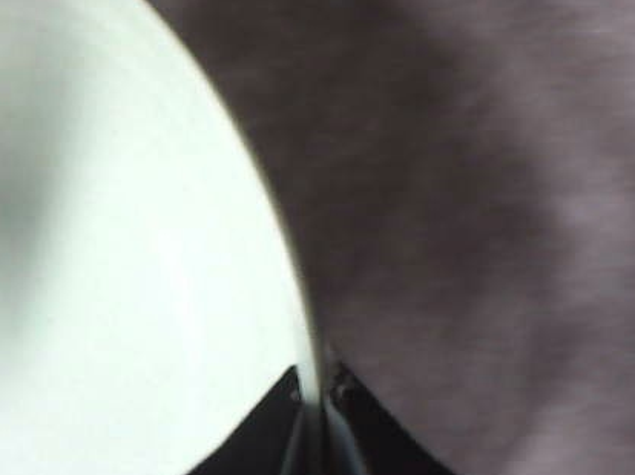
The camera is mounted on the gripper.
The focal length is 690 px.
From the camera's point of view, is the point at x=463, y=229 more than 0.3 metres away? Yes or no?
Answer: no
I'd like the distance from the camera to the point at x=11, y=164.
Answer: around 0.174 metres
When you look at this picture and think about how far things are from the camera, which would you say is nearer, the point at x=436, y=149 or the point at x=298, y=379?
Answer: the point at x=298, y=379
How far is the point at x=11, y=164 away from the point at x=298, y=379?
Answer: around 0.101 metres
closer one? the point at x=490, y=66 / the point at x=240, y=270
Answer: the point at x=240, y=270
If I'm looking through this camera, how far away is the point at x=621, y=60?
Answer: around 0.170 metres
